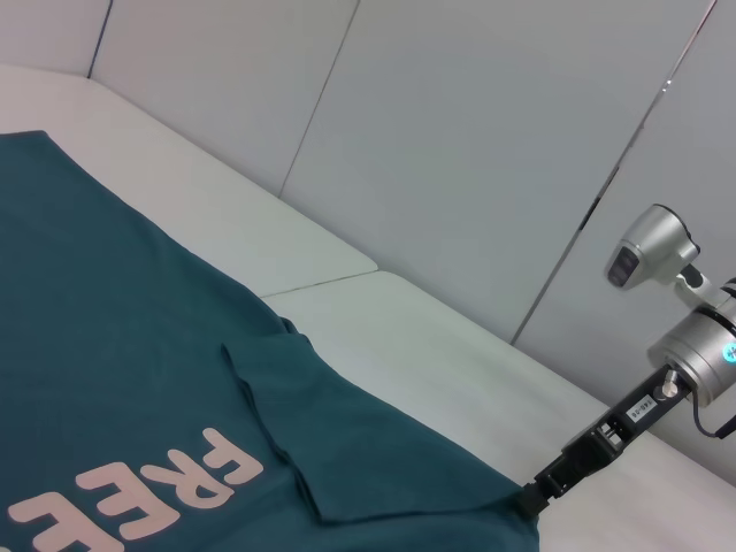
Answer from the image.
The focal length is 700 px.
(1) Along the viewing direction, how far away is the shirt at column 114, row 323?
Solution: 51.4 centimeters
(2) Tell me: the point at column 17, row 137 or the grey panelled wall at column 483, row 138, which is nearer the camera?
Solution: the point at column 17, row 137
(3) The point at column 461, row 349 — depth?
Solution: 77.7 centimeters
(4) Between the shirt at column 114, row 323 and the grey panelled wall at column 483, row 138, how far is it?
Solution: 51.7 centimeters
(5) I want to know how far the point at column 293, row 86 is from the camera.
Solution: 96.0 centimeters
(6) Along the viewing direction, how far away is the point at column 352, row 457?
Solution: 48.9 centimeters
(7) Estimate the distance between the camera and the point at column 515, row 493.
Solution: 52.2 centimeters
